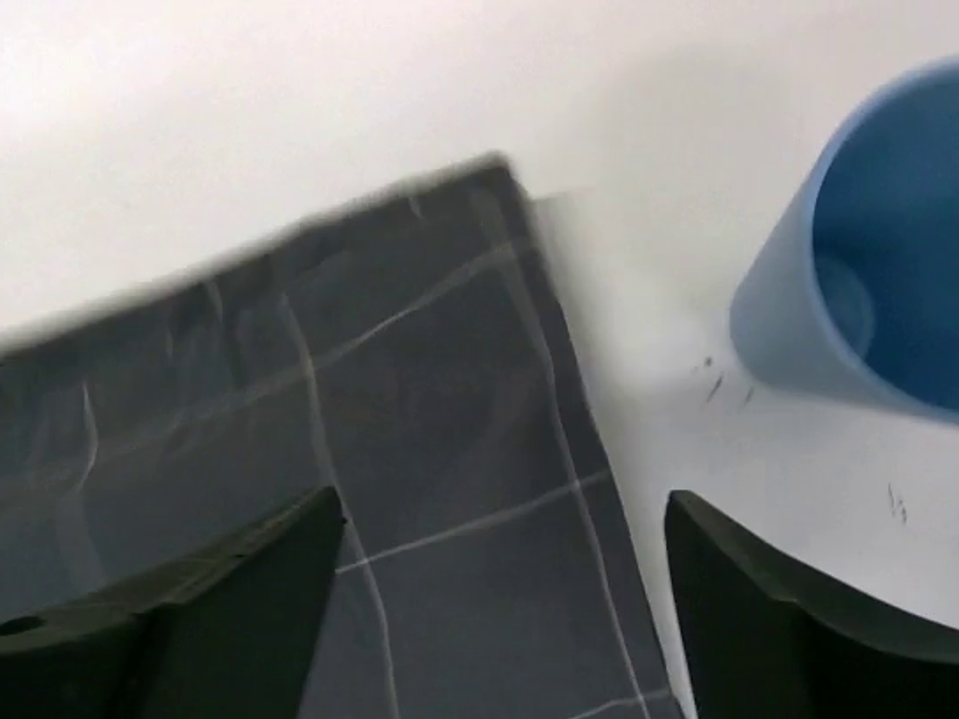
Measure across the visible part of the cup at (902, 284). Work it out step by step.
Physical size ≈ 8.0 cm
Endpoints: (902, 78), (902, 411)
Apparent size = 411 - 78 = 333 px
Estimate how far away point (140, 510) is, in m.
0.296
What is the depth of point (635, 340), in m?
0.290
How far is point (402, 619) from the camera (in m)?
0.290
